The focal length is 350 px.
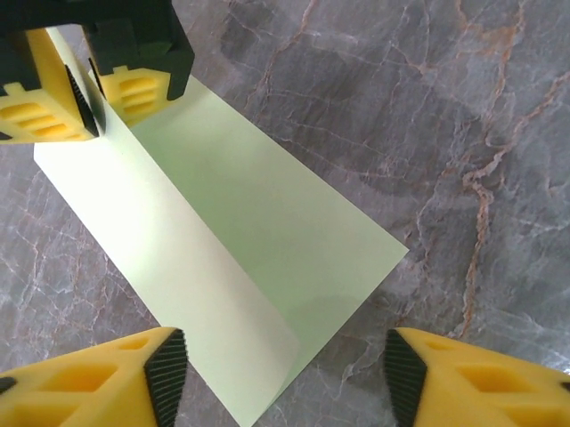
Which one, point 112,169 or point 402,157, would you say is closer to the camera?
point 402,157

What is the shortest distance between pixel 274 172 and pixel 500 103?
8.1 centimetres

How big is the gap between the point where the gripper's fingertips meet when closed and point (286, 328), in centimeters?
4.2

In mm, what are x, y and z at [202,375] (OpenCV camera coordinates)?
(-33, 69, 148)

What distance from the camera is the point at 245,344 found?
14.0 cm

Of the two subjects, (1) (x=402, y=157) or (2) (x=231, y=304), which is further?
(2) (x=231, y=304)

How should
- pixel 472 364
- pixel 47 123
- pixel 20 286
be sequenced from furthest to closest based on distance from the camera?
pixel 20 286 → pixel 47 123 → pixel 472 364

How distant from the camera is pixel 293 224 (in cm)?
13.7

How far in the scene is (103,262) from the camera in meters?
0.178

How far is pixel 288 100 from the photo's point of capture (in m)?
0.142

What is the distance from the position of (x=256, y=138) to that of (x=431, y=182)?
71 mm

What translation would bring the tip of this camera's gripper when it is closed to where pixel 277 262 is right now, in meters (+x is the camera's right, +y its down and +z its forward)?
(-0.002, -0.016, 0.045)

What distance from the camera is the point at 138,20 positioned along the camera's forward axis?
7.7 centimetres

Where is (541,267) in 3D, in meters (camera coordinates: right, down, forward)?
(0.077, 0.016, 0.103)

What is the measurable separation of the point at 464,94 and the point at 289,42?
7.1cm

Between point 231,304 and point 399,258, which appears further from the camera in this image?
point 231,304

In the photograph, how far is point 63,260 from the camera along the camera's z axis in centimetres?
19.1

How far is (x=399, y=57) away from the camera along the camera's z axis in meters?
0.125

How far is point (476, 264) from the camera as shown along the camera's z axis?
110 mm

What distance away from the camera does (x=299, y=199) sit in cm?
13.7

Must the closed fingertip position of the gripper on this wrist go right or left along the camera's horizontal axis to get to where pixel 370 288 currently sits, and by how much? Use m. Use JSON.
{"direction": "right", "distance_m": 0.030}

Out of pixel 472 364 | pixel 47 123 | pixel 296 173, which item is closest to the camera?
pixel 472 364

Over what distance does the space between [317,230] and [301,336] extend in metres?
0.040

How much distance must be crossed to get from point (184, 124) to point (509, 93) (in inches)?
5.07

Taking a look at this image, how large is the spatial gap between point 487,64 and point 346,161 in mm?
55

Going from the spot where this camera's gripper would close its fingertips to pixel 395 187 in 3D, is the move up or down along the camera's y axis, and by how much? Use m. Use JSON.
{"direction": "up", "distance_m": 0.044}

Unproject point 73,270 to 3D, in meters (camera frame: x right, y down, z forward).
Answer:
(-0.112, 0.031, 0.187)
